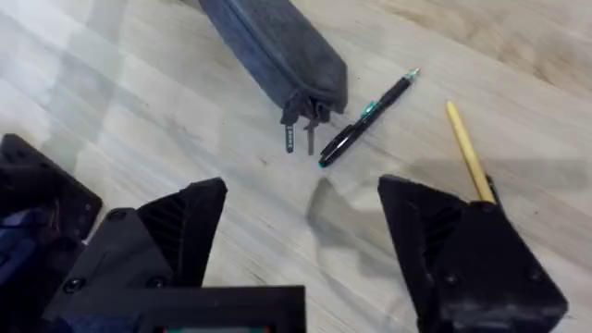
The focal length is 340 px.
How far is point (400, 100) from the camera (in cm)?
35.7
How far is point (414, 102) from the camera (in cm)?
35.3
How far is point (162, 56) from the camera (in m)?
0.44
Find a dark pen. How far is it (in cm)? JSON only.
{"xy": [364, 117], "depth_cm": 35.9}
